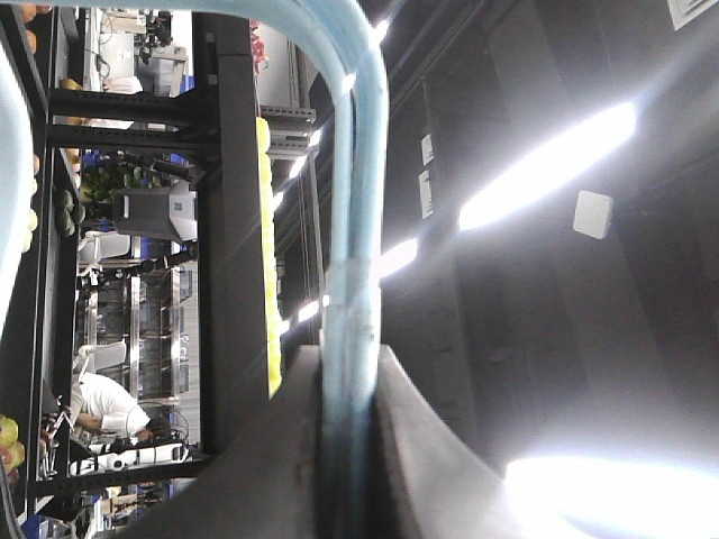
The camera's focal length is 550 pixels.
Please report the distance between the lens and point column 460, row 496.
Roughly 67 mm
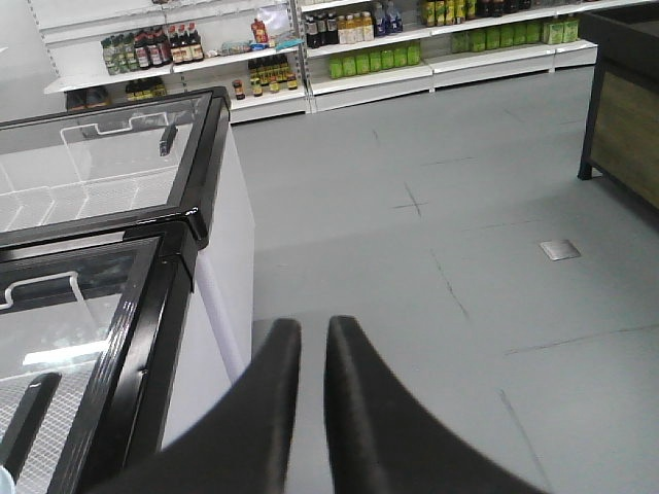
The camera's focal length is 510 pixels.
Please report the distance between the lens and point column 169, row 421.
Roughly 658 mm
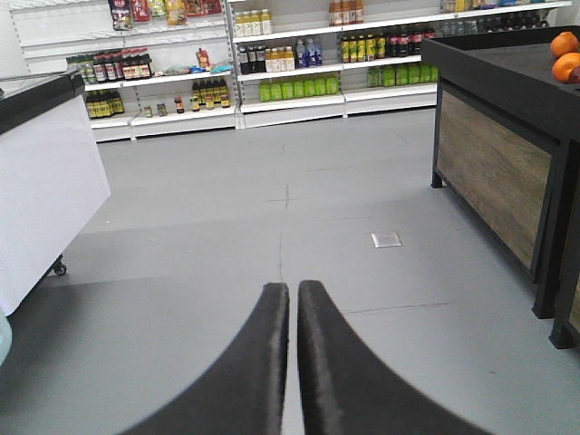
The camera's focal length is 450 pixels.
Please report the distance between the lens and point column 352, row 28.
Roughly 3702 mm
